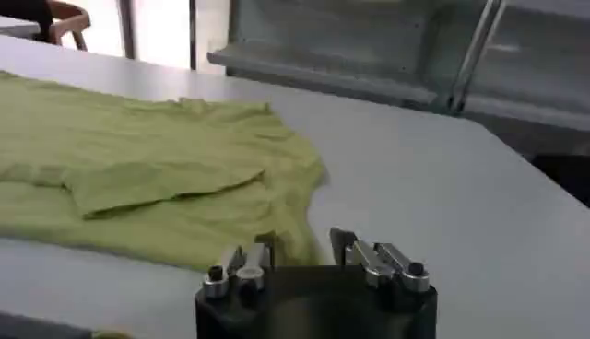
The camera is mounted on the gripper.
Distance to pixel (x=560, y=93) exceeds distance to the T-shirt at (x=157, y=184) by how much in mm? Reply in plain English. Depth difference is 1173 millimetres.
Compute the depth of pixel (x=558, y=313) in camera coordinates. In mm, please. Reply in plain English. The depth is 226 millimetres.
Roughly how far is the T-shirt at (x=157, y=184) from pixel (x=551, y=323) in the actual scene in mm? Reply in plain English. I'd say 331 millimetres.
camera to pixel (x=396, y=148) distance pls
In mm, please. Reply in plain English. Maybe 464 millimetres.
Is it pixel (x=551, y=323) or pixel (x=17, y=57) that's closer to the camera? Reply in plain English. Looks like pixel (x=551, y=323).
